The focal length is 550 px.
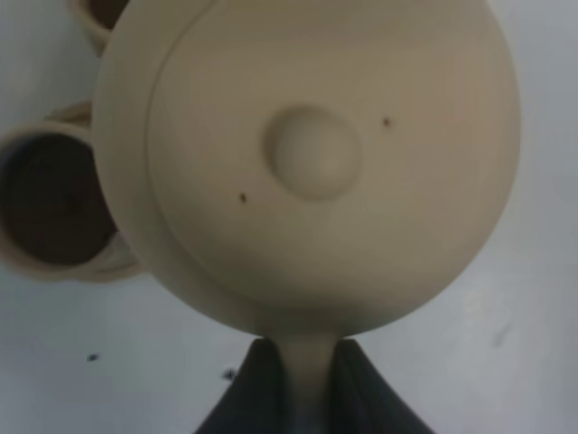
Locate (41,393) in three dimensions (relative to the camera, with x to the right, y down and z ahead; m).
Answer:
(-0.117, 0.080, 0.255)

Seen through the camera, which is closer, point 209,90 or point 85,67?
point 209,90

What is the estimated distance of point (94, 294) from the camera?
248 millimetres

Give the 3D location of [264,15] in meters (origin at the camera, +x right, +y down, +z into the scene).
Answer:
(-0.005, -0.034, 0.093)

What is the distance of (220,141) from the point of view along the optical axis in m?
0.10

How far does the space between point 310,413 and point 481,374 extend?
174 millimetres

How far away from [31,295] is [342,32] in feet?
0.69

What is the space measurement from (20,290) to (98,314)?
0.120 ft

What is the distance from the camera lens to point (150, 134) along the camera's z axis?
97mm

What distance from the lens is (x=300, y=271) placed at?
0.10 m

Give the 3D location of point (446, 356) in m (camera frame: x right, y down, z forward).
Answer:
(0.070, 0.062, 0.251)

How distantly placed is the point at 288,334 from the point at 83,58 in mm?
180

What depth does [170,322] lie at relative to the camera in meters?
0.25

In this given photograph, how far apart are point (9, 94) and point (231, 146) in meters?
0.18

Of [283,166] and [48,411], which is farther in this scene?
[48,411]

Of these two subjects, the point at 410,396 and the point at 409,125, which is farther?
the point at 410,396

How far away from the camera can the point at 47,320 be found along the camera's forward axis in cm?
25.0

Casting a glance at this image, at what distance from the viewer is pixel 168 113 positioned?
0.314 ft

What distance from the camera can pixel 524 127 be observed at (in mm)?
235

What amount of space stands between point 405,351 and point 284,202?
17.6 centimetres

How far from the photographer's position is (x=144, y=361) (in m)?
0.25
